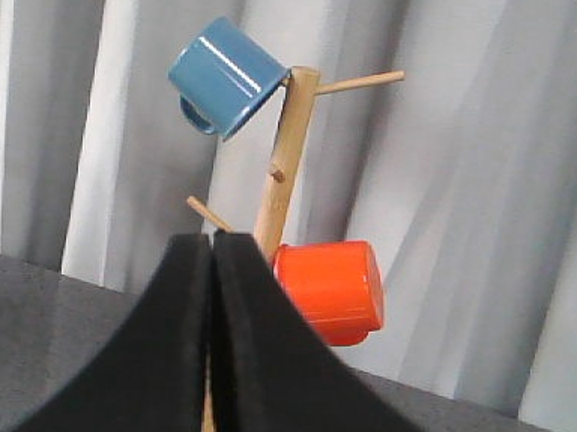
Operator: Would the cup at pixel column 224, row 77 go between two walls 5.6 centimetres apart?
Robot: No
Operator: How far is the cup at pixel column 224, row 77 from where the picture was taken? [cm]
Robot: I'd say 52.9 centimetres.
